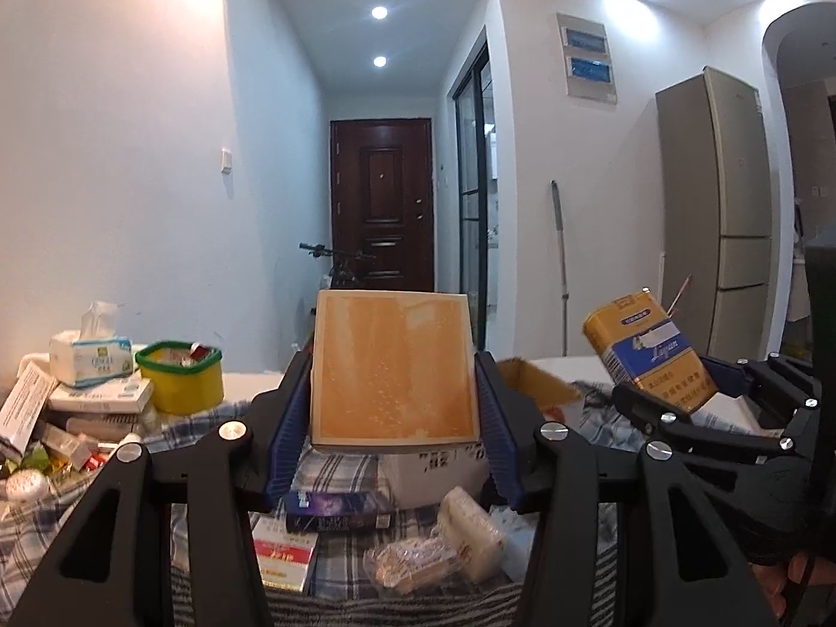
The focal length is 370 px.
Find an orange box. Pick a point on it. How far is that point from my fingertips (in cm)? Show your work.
Where the fingertips would meet: pixel (392, 359), depth ≈ 13.1 cm
Orange box: pixel (394, 370), depth ≈ 10.6 cm
Forward = object depth - fingertip depth = 10.6 - 13.1 = -2.5 cm
Right of the fingertips ≈ 0.0 cm
Down from the fingertips ≈ -0.3 cm
Straight-line distance = sqrt(forward^2 + right^2 + down^2) = sqrt((-2.5)^2 + 0.0^2 + (-0.3)^2) = 2.5 cm
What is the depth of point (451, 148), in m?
3.52
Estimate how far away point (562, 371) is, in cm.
63.7
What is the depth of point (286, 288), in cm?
230.2
